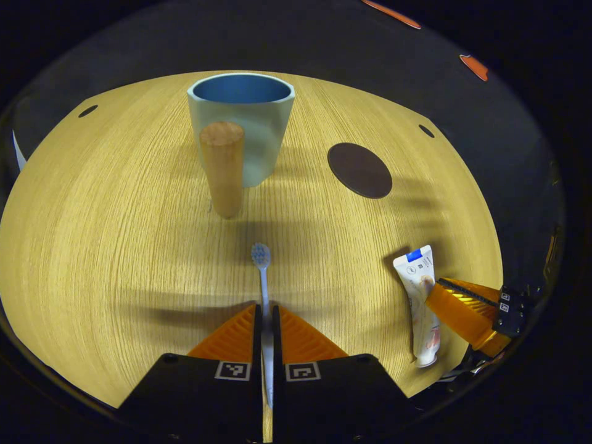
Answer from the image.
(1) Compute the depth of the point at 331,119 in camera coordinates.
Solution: 287 mm
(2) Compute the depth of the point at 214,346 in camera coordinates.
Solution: 67 mm
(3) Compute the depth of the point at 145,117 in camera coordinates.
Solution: 210 mm
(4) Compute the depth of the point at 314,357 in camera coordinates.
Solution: 68 mm
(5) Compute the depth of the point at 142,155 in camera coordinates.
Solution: 181 mm
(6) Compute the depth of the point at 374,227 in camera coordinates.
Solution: 214 mm
